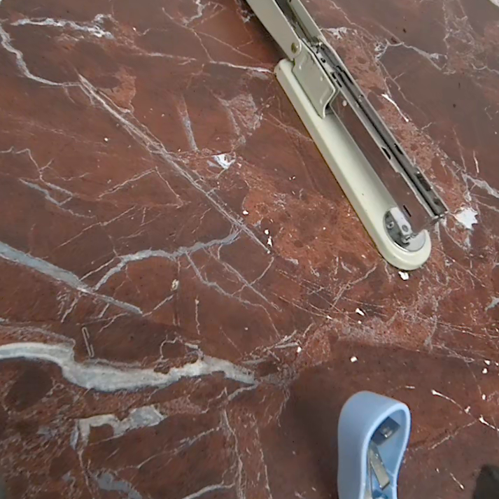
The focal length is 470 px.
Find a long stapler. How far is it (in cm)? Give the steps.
Position in the image: (322, 90)
Opposite edges: (288, 96), (342, 61)
Size in pixels = √((342 - 288)² + (96 - 61)²) = 64 px
Physical size ≈ 4.0 cm
Depth = focal length × physical size / size in pixels = 470 × 4.0 / 64 = 29.4 cm
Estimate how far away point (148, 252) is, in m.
0.232
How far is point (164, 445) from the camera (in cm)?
19.6
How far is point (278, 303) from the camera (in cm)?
24.3
